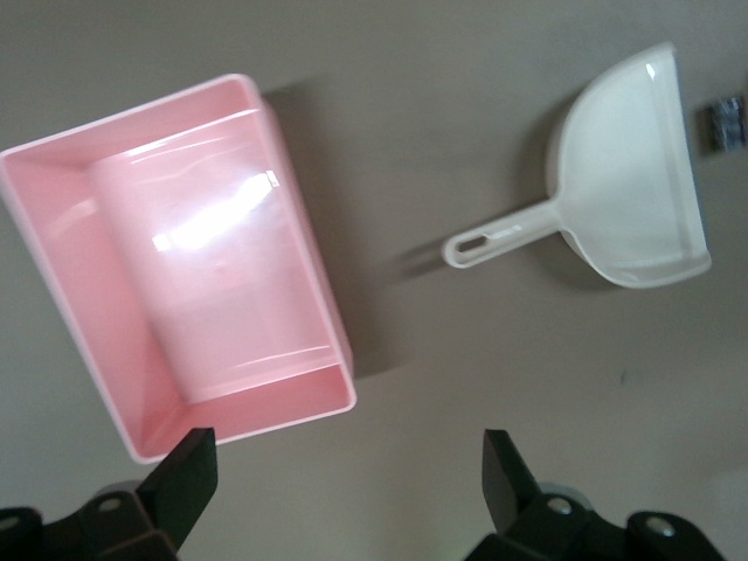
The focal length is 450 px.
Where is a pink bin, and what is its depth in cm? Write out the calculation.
Pixel: (47, 234)
Edge pixels: (123, 113), (235, 440)
Apparent size = √((235 − 123)² + (440 − 113)²) = 346 px
True size ≈ 32.6 cm
Distance from the camera = focal length × true size / apparent size = 450 × 32.6 / 346 = 42.4 cm
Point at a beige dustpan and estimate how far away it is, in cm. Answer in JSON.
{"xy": [631, 174], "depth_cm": 48.3}
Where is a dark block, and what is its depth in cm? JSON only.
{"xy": [725, 123], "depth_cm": 47.4}
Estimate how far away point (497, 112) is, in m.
0.475
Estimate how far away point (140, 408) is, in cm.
48.3
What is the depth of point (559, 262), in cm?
51.1
